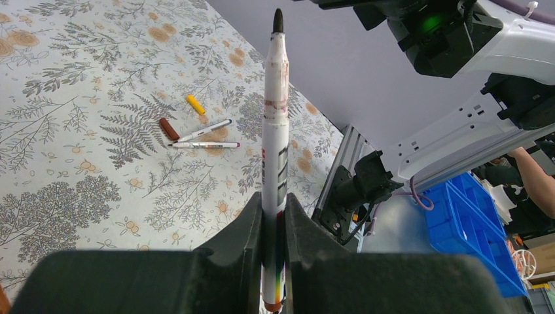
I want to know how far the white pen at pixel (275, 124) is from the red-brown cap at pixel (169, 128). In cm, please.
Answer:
My estimate is 39.4cm.
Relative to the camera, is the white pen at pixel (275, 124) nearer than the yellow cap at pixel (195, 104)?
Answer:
Yes
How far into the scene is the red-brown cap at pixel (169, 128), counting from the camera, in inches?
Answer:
Looks like 17.7in.
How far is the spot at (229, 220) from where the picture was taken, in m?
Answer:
About 0.439m from the camera.
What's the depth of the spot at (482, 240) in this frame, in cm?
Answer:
The depth is 88.7cm.
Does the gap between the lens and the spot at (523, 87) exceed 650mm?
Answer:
No
